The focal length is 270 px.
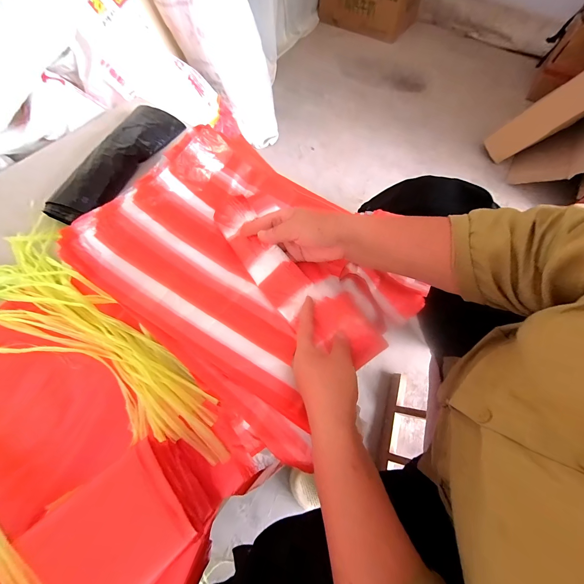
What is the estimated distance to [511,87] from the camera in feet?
5.029

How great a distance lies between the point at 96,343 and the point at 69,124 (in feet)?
2.110

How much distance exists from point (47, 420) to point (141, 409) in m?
0.134

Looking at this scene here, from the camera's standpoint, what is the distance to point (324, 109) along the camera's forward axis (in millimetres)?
1411

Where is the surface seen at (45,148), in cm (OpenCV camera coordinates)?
(-59.4, -34.4, 64.8)

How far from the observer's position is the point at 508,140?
3.867 ft

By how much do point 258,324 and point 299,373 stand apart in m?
0.103

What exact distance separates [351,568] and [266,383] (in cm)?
18.3

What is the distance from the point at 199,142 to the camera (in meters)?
0.437

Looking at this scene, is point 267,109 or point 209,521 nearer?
point 209,521

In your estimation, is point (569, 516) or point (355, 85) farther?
point (355, 85)

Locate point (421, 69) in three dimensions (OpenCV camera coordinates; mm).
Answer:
(766, -1319, 1594)

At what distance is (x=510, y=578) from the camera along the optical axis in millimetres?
183

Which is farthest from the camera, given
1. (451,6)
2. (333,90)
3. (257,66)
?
(451,6)

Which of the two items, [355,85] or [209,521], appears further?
[355,85]

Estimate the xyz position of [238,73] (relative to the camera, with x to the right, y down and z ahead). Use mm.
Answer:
(-213, -867, 1070)

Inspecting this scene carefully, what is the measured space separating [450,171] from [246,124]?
0.988 m

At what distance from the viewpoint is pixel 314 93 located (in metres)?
1.475

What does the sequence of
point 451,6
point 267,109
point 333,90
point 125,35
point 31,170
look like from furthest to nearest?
point 451,6
point 333,90
point 267,109
point 125,35
point 31,170

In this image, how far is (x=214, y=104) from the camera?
0.977 metres

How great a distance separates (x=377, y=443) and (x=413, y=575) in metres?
0.523

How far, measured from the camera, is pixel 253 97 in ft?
3.810

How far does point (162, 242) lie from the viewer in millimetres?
399
